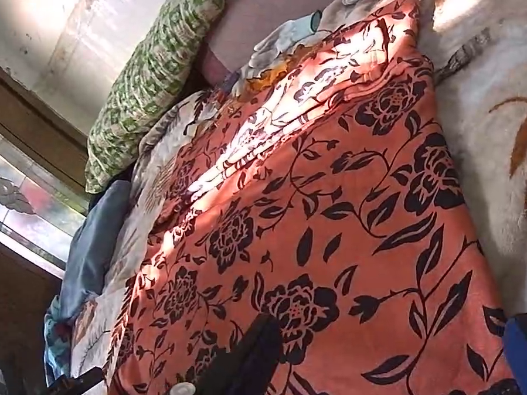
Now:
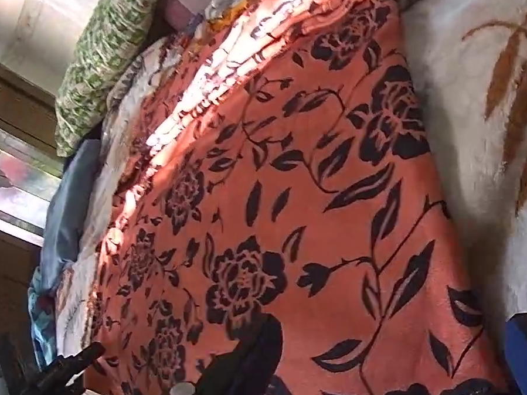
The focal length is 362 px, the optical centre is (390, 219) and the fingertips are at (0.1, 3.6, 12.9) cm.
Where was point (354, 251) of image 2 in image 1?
[402, 284]
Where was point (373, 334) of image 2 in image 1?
[419, 350]
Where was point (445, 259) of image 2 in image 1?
[481, 285]
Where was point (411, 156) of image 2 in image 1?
[451, 206]
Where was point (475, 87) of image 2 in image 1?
[500, 154]
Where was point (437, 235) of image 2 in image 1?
[474, 266]
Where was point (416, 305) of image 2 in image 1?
[456, 324]
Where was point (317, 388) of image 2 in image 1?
out of view
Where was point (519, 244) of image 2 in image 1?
out of view
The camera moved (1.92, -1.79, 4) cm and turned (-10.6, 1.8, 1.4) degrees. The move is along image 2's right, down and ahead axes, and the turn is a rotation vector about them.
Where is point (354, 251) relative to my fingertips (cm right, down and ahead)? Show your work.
Match in image 1: (402, 284)
Lens distortion: small
Corrected for the turn = (402, 284) rotated by (10.6, -1.8, -1.4) degrees = (391, 216)
Parallax in x = 391 − 354 = 37 px
Pixels from centre = 391 − 390 = 1 px
Depth = (focal length × move right − pixels from centre × move ahead) ÷ parallax = (362 × 1.92 − 1 × 4) ÷ 37 = (695.04 − 4) ÷ 37 = 691.04 ÷ 37 = 18.7 cm
Right of the camera = (x − centre x) × depth ÷ focal length = (354 − 390) × 18.7 ÷ 362 = -1.9 cm
Down from the camera = (y − centre y) × depth ÷ focal length = (251 − 219) × 18.7 ÷ 362 = 1.7 cm
Offset = (right, down, depth) − fingertips = (-1.9, 1.7, 18.7) − (0.1, 3.6, 12.9) = (-2.0, -1.9, 5.8) cm
Between the fingers? no
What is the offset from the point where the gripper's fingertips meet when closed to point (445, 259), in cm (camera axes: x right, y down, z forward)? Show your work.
Match in image 1: (481, 285)
Lens distortion: small
Corrected for the turn = (481, 285) rotated by (10.6, -1.8, -1.4) degrees = (468, 215)
Parallax in y = 215 − 259 = -44 px
Pixels from centre = 215 − 219 = -4 px
Depth = (focal length × move down − pixels from centre × move ahead) ÷ parallax = (362 × (-1.79) − (-4) × 4) ÷ (-44) = (-647.98 − (-16)) ÷ (-44) = -631.98 ÷ (-44) = 14.4 cm
Right of the camera = (x − centre x) × depth ÷ focal length = (445 − 390) × 14.4 ÷ 362 = 2.2 cm
Down from the camera = (y − centre y) × depth ÷ focal length = (259 − 219) × 14.4 ÷ 362 = 1.6 cm
Offset = (right, down, depth) − fingertips = (2.2, 1.6, 14.4) − (0.1, 3.6, 12.9) = (2.1, -2.0, 1.5) cm
Between the fingers? no
